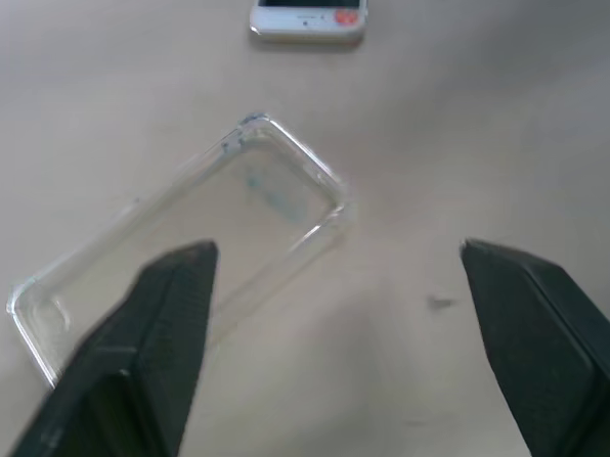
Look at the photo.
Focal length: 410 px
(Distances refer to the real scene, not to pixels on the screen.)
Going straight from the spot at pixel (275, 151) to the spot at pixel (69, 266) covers 3.7 in.
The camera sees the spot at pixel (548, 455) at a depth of 2.6 in.
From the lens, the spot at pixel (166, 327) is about 2.6 in away.
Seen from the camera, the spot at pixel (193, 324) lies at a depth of 3.1 in.
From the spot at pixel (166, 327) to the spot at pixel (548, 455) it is 2.6 in.
